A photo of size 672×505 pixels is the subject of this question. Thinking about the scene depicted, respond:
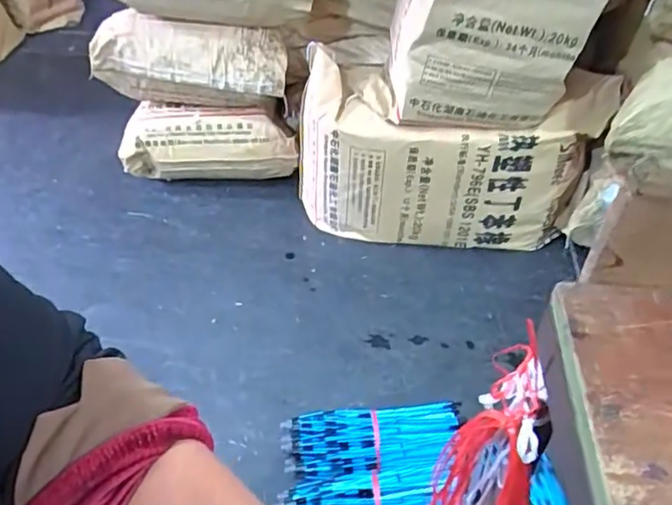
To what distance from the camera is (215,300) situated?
1.455m

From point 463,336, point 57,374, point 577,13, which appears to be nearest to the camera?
point 57,374

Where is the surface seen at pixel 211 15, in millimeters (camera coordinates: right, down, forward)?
(-316, -599, 1482)

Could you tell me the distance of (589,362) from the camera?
0.317 m

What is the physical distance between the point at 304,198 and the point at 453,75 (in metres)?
0.567

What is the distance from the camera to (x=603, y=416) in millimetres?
293

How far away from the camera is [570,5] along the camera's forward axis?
1139 millimetres

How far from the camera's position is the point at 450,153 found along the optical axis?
4.560 ft

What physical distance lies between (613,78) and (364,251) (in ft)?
2.557

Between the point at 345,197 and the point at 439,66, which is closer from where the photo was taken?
the point at 439,66

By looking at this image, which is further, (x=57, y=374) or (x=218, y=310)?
(x=218, y=310)

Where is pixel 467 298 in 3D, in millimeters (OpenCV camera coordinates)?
(326, 113, 1453)

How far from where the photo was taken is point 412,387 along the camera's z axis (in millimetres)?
1276

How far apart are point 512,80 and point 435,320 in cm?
57.2

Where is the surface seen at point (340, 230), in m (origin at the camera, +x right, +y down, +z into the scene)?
(0.013, -0.060, 1.596)

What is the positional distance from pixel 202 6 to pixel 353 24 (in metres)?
0.400

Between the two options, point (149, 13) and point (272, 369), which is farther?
point (149, 13)

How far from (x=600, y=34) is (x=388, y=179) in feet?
2.299

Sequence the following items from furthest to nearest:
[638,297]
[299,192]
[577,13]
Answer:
[299,192], [577,13], [638,297]

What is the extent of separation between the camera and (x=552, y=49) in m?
1.214

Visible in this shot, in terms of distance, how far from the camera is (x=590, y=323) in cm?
33.9

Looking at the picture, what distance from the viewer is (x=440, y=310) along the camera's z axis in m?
1.430

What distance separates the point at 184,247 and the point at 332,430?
76.4cm
